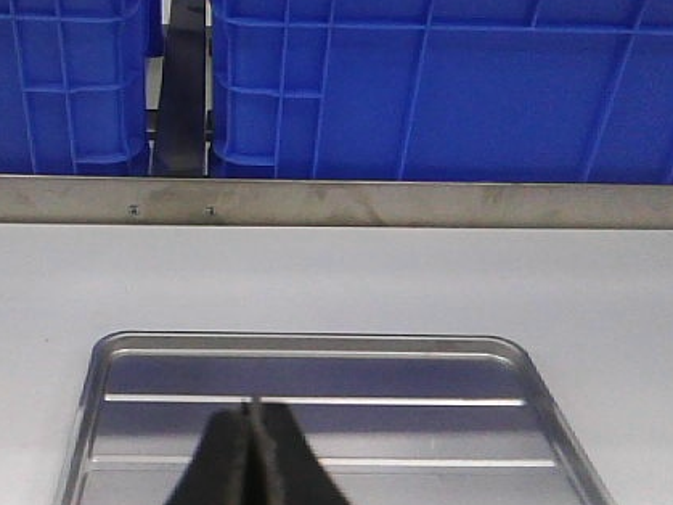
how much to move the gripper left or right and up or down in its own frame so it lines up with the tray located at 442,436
Right 9.5 cm; down 14.8 cm.
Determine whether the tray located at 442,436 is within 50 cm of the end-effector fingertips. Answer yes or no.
Yes.
